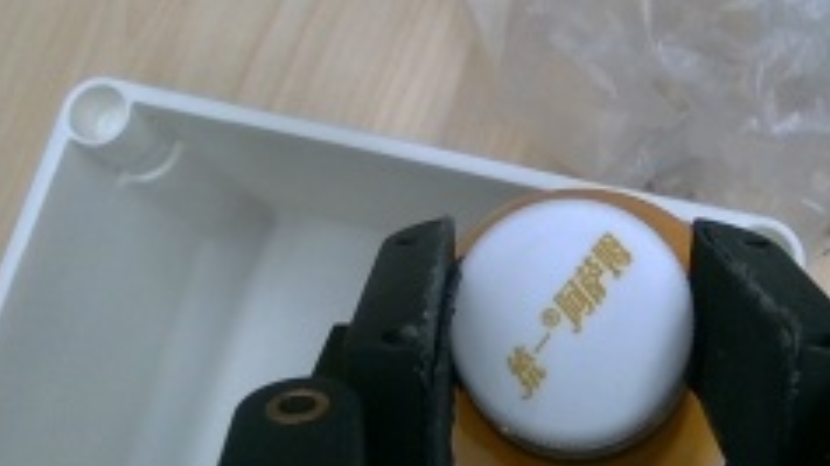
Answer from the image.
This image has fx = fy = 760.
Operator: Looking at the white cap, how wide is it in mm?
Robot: Around 29 mm across.
